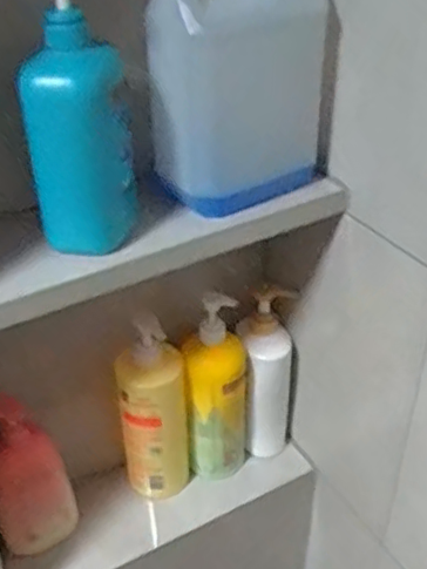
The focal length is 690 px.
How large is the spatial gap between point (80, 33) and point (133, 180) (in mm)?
140

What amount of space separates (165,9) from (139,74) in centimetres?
5.7

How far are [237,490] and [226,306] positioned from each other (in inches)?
10.65

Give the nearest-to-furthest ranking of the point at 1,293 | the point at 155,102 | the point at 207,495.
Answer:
the point at 1,293 < the point at 155,102 < the point at 207,495

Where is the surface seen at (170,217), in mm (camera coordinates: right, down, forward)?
(-41, -64, 659)

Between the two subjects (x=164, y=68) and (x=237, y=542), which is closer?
(x=164, y=68)

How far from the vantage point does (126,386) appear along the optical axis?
2.647 ft

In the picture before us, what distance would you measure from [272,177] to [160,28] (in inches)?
7.59

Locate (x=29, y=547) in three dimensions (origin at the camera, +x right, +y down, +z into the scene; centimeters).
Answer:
(-22.2, 31.8, 81.9)

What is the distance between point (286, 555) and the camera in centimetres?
96.1

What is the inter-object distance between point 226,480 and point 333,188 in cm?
42.9

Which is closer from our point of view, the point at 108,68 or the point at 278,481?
the point at 108,68

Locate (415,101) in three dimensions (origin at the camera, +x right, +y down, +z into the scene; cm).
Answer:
(17.9, -16.2, 62.1)

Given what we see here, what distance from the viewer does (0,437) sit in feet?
2.496

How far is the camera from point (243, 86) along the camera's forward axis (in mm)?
645

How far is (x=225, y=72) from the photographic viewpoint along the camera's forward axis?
0.629 metres

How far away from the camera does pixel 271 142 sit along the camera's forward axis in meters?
0.687

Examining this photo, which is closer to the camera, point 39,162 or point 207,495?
point 39,162

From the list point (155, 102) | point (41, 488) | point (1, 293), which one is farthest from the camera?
point (41, 488)

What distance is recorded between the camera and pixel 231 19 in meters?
0.608

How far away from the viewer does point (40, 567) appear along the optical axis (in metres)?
0.814

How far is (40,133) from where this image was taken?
55.8 cm

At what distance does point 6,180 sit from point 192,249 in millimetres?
198
